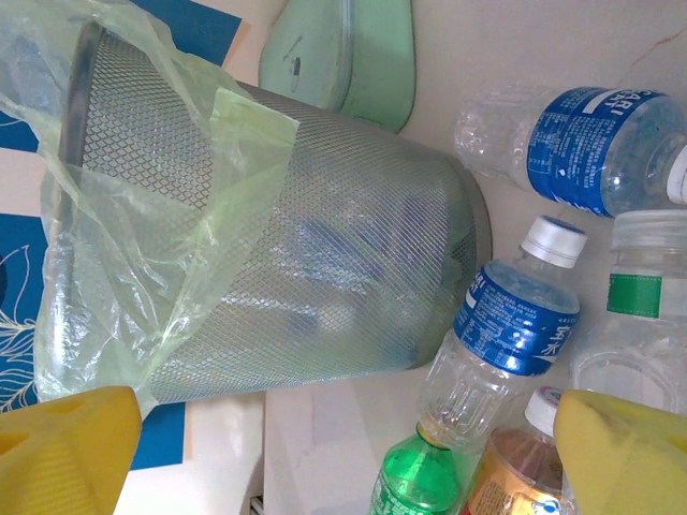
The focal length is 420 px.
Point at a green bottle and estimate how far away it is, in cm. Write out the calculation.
Location: (419, 474)
Edge pixels: (381, 469), (457, 469)
Size in the image = 457 - 381 = 76 px
True size ≈ 5.8 cm
Depth = focal length × true size / size in the image = 420 × 5.8 / 76 = 32.1 cm
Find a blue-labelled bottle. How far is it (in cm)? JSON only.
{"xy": [516, 319], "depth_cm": 23.8}
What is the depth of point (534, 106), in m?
0.236
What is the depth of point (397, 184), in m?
0.282
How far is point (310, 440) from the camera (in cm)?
58.0
